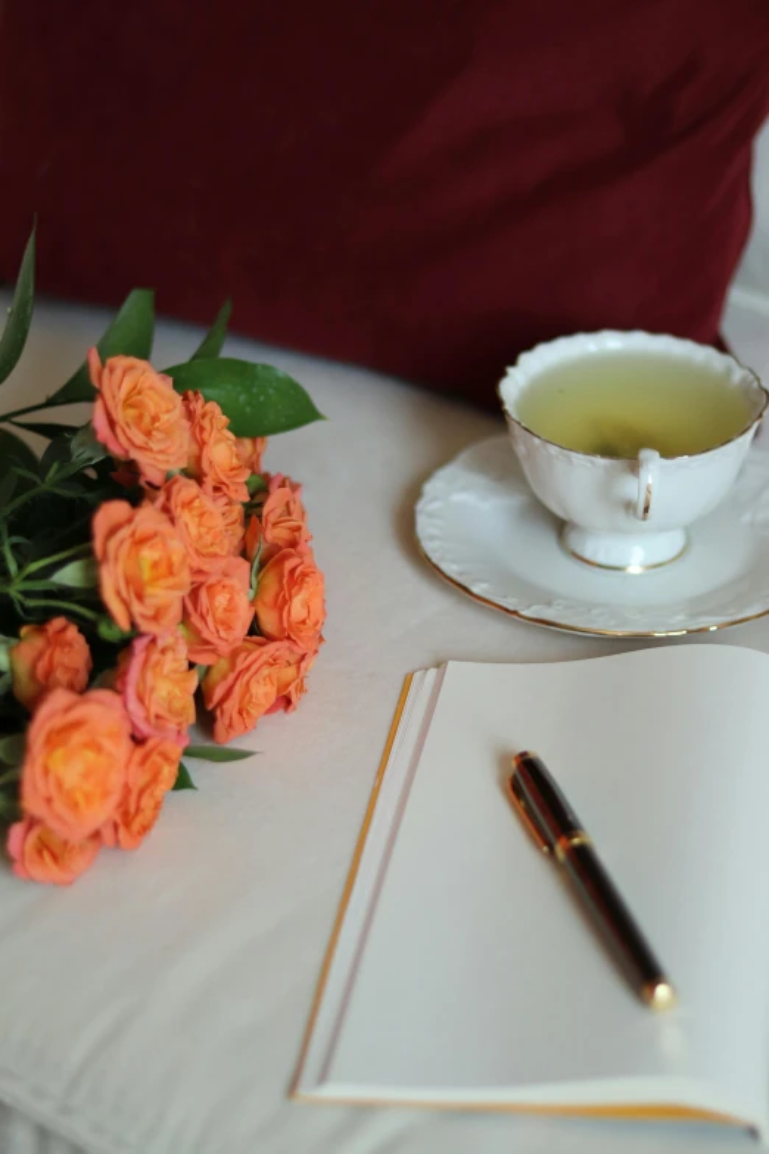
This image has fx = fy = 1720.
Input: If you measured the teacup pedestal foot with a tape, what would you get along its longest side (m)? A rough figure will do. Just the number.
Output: 0.05
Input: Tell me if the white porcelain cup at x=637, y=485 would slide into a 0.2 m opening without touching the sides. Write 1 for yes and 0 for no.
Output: 1
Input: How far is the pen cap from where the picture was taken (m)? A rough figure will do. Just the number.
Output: 0.59
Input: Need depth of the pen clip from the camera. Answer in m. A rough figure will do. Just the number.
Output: 0.59
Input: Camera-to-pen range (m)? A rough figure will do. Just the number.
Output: 0.56
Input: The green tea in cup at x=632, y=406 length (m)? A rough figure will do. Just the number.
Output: 0.10
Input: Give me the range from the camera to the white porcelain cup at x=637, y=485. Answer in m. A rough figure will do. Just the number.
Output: 0.68
